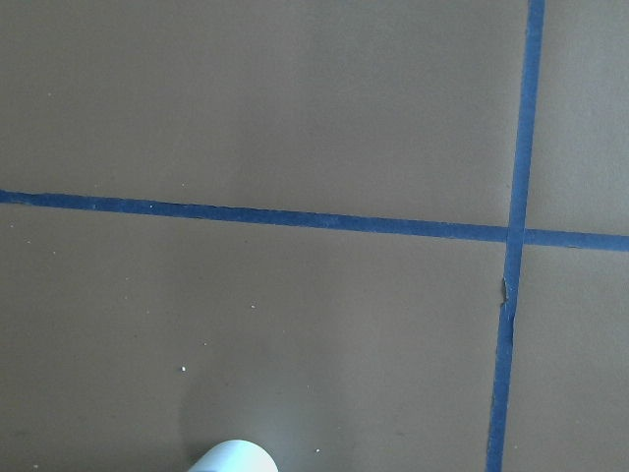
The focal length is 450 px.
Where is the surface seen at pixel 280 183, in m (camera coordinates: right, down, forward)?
(-0.024, -0.035, 0.308)

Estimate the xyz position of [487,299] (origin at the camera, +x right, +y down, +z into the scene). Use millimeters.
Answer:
(113, 43, 299)

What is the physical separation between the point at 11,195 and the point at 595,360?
416 millimetres

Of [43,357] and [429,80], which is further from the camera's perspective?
[43,357]

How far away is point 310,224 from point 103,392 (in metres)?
0.190

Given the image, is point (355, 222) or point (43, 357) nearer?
point (355, 222)

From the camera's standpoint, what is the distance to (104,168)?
0.318m

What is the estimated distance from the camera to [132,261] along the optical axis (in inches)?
12.54

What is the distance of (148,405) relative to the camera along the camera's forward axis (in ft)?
1.051

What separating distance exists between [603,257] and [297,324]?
0.671ft

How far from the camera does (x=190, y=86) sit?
1.022ft

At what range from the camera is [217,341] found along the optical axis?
0.315 meters

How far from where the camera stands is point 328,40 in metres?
0.303

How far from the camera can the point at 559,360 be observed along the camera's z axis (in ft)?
0.971

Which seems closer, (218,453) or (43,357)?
(218,453)

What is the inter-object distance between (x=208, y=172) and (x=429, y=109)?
15.4cm

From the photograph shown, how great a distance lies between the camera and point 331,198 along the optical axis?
1.002ft

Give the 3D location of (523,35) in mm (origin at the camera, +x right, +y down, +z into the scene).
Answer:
(134, -128, 292)

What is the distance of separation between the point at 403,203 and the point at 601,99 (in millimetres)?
141

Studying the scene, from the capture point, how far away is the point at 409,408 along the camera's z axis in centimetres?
30.5

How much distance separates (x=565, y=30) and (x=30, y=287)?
403mm
